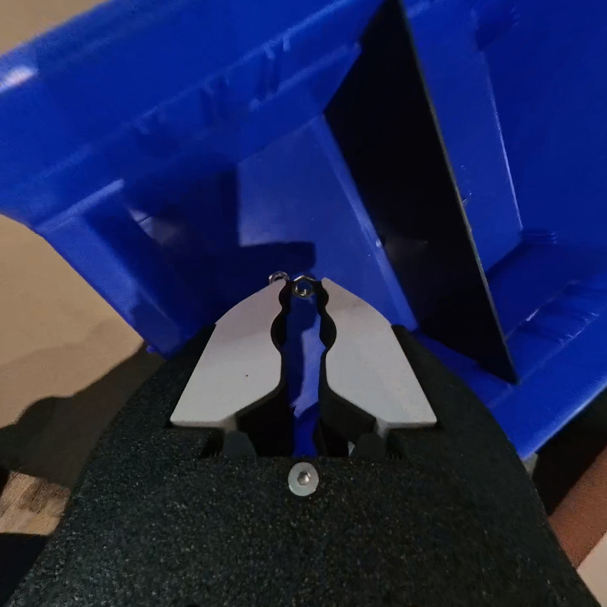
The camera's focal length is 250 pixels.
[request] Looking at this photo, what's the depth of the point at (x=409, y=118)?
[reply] 10.9 centimeters
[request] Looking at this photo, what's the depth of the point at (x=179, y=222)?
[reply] 14.8 centimeters
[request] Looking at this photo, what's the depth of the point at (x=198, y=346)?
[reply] 8.4 centimeters
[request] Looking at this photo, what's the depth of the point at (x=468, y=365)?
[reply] 17.7 centimeters
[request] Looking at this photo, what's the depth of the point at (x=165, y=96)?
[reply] 7.5 centimeters
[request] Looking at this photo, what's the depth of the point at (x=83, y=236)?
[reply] 9.8 centimeters
